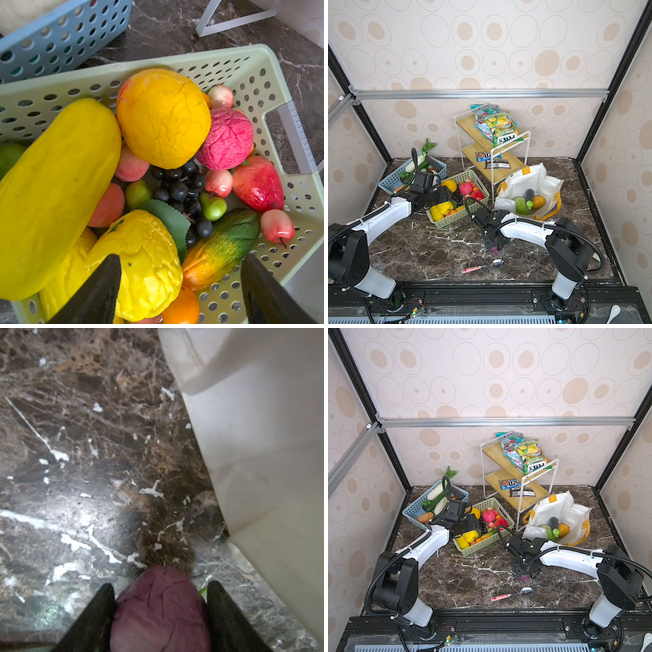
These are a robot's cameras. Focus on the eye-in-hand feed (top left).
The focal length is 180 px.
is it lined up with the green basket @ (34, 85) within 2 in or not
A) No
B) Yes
A) No
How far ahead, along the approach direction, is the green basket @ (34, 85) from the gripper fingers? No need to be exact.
2 in
